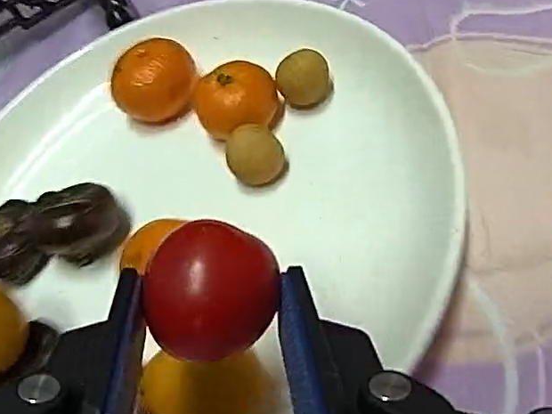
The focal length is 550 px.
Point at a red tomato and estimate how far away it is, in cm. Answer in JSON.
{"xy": [210, 281], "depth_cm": 11.0}
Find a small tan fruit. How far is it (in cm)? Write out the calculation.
Pixel: (304, 77)
Endpoints: (291, 53), (317, 104)
Span in pixels = √((317 - 291)² + (104 - 53)²) = 57 px
Actual span ≈ 2.5 cm
Depth = focal length × actual span / span in pixels = 550 × 2.5 / 57 = 24.1 cm
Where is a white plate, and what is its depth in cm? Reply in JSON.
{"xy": [368, 205], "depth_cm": 20.5}
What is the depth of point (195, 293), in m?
0.11
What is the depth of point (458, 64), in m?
0.24
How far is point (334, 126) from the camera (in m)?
0.24
